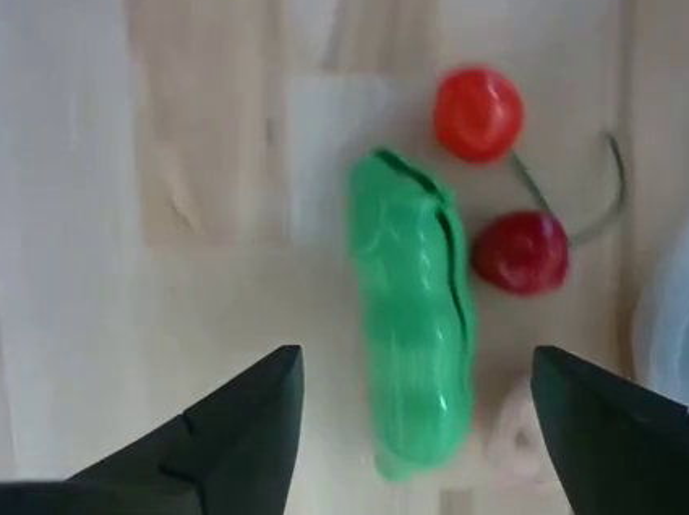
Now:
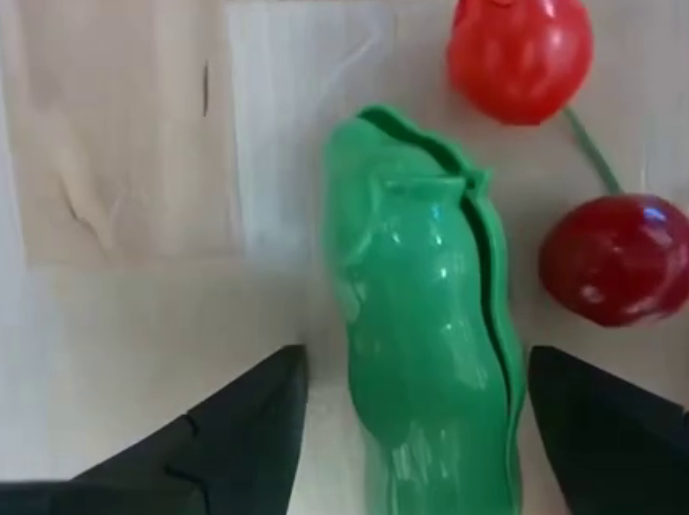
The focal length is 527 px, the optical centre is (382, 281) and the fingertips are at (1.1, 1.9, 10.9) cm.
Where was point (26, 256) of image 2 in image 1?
[142, 238]
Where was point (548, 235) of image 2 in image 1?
[479, 234]
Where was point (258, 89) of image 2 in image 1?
[306, 132]
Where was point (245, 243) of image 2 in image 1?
[291, 234]
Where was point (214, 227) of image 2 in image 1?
[271, 223]
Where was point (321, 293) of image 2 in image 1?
[344, 268]
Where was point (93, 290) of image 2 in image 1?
[186, 261]
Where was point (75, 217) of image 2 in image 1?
[176, 213]
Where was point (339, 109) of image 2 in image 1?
[360, 144]
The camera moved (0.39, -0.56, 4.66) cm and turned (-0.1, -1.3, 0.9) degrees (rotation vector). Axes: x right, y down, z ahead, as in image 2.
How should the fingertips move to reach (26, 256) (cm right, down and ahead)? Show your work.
Same point in image 1: (142, 238)
Lens distortion: small
Corrected for the turn = (142, 238) rotated by (0.1, 1.3, -0.9) degrees = (156, 241)
Disparity in x = 156 - 26 = 130 px
Pixels from centre = 156 - 382 = -226 px
Depth = (focal length * move right - pixels from centre * move ahead) / disparity = (527 * 0.39 - (-226) * 4.66) / 130 = (205.53 - (-1053.16)) / 130 = 1258.69 / 130 = 9.7 cm
Right of the camera = (x - centre x) * depth / focal length = (26 - 382) * 9.7 / 527 = -6.6 cm
Down from the camera = (y - centre y) * depth / focal length = (256 - 281) * 9.7 / 527 = -0.5 cm
Offset = (right, down, depth) - fingertips = (-6.6, -0.5, 9.7) - (1.1, 1.9, 10.9) = (-7.7, -2.4, -1.2) cm
If I closed now, would that point be between the fingertips? no
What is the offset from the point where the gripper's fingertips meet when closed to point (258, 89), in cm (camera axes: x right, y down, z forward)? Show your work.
Same point in image 1: (306, 132)
Lens distortion: small
Corrected for the turn = (306, 132) rotated by (0.1, 1.3, -0.9) degrees = (316, 133)
Disparity in x = 316 - 258 = 58 px
Pixels from centre = 316 - 382 = -66 px
Depth = (focal length * move right - pixels from centre * move ahead) / disparity = (527 * 0.39 - (-66) * 4.66) / 58 = (205.53 - (-307.56)) / 58 = 513.09 / 58 = 8.8 cm
Right of the camera = (x - centre x) * depth / focal length = (258 - 382) * 8.8 / 527 = -2.1 cm
Down from the camera = (y - centre y) * depth / focal length = (89 - 281) * 8.8 / 527 = -3.2 cm
Offset = (right, down, depth) - fingertips = (-2.1, -3.2, 8.8) - (1.1, 1.9, 10.9) = (-3.2, -5.1, -2.1) cm
If I closed now, would that point be between the fingertips? no
